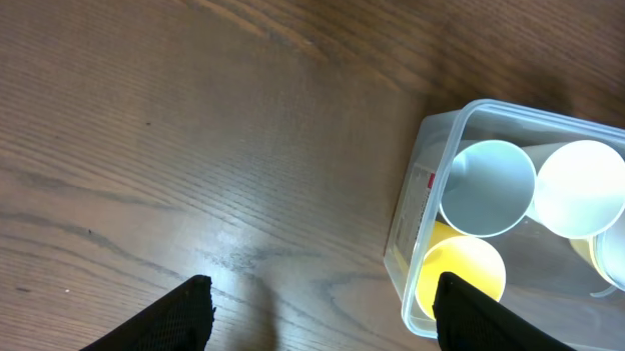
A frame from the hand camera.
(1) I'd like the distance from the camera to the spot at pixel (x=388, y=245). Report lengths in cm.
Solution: Around 34.0 cm.
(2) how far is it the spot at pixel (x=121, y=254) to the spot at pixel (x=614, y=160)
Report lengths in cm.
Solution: approx 43.9 cm
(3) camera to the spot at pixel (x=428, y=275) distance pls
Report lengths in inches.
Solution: Roughly 10.9 in from the viewpoint.
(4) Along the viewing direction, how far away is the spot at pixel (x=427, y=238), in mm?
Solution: Somewhere near 247 mm.
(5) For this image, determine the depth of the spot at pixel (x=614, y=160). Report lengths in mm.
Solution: Around 246 mm.
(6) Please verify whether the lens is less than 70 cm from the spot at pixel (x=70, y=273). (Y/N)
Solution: Y
